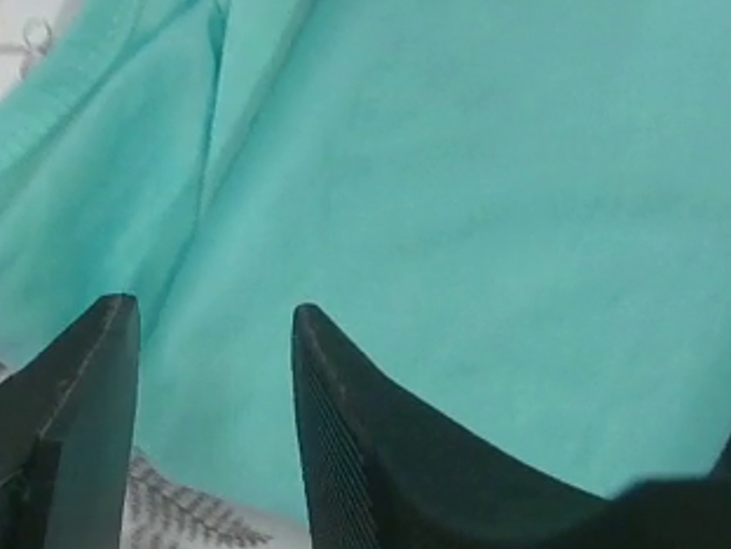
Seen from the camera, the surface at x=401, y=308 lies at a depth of 23.1 cm.
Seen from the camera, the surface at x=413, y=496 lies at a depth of 7.5 cm.
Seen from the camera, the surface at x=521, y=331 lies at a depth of 24.1 cm.
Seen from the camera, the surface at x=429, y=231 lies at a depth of 23.2 cm.
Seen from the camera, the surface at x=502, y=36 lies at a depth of 23.7 cm.
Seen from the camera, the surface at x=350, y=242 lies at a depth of 22.6 cm.
